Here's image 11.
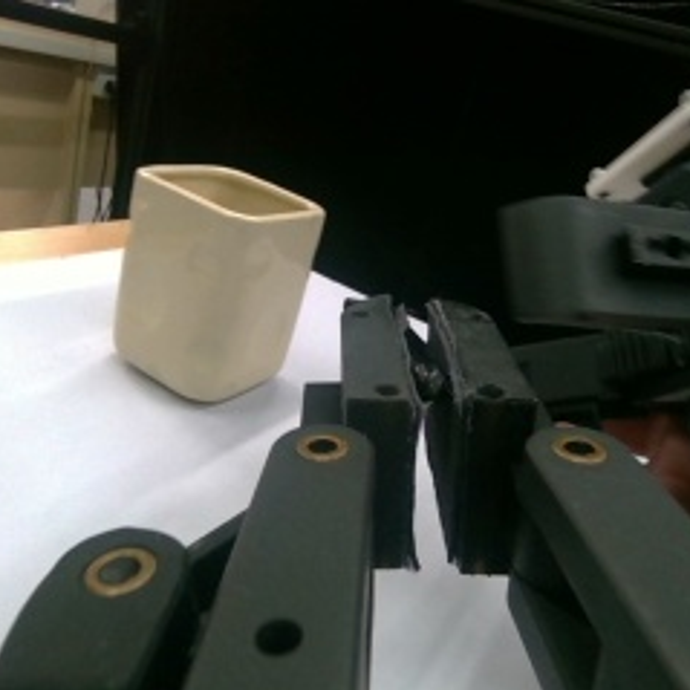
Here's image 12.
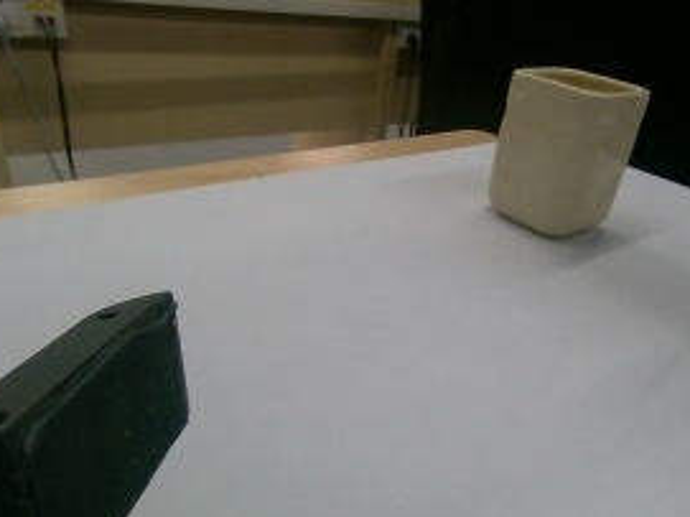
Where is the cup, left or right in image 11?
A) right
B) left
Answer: B
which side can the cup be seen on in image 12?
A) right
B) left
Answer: A
